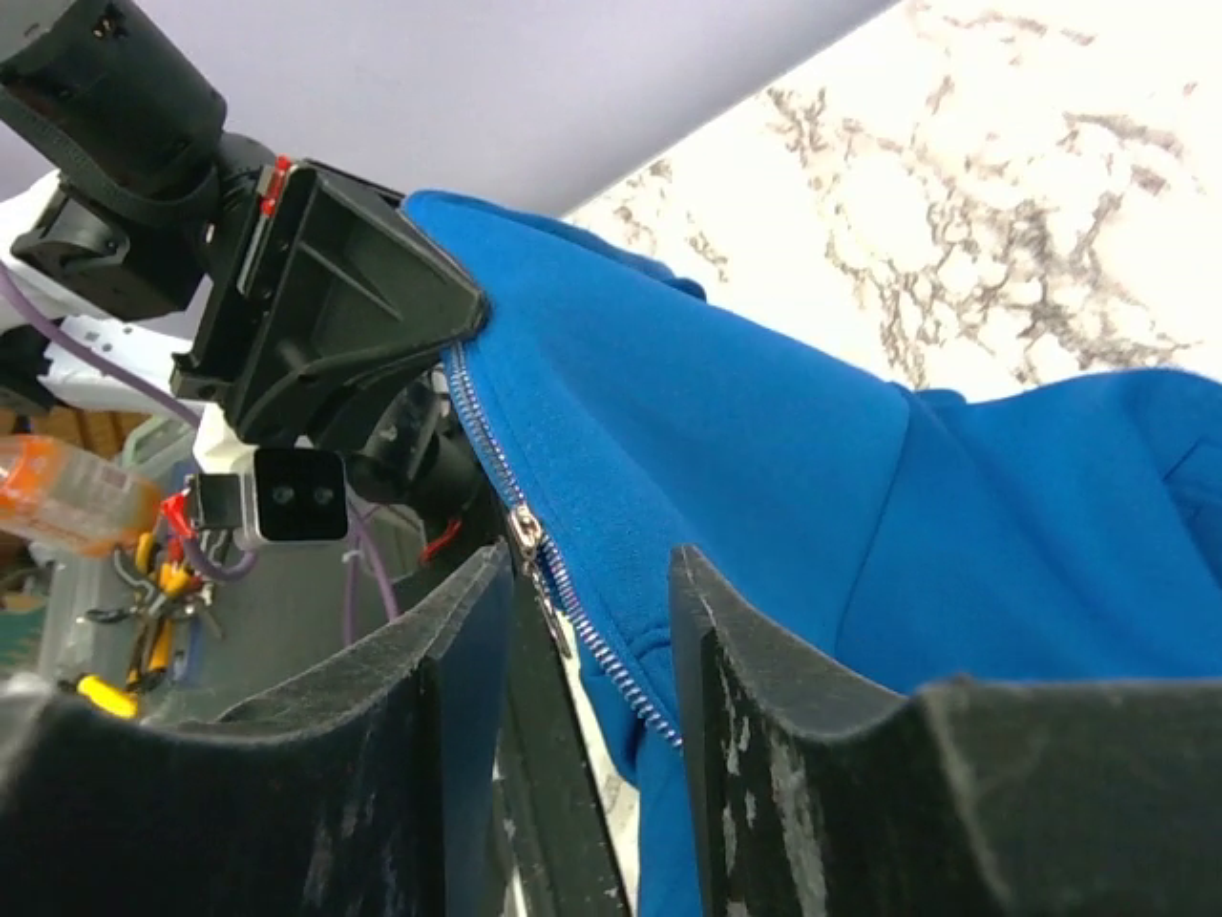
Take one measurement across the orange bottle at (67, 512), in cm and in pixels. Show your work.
Real span ≈ 10.0 cm
Opposite edges: (56, 546), (87, 452)
Span in the image = √((87 - 56)² + (546 - 452)²) = 99 px
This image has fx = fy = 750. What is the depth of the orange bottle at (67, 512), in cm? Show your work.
Distance from the camera = focal length × real span / span in the image = 750 × 10.0 / 99 = 75.8 cm
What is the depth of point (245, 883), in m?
0.053
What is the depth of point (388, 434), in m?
0.511
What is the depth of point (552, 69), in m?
0.660
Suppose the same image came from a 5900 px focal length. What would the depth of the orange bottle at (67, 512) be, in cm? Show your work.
Distance from the camera = focal length × real span / span in the image = 5900 × 10.0 / 99 = 596.0 cm
